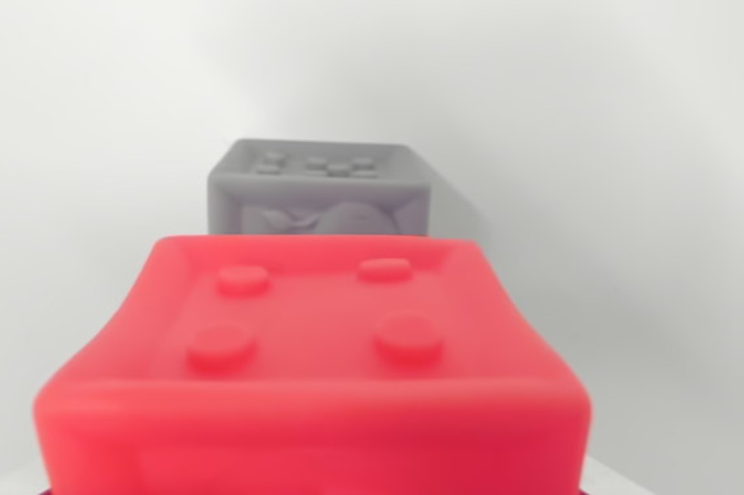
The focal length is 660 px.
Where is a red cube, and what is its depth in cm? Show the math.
Location: (280, 390)
Edges: (42, 391), (584, 391)
Span in the image = 584 − 42 = 542 px
Actual span ≈ 5.5 cm
Depth = focal length × actual span / span in the image = 660 × 5.5 / 542 = 6.7 cm
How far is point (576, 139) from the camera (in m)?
0.208
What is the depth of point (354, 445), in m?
0.067
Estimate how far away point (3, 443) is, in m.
0.236
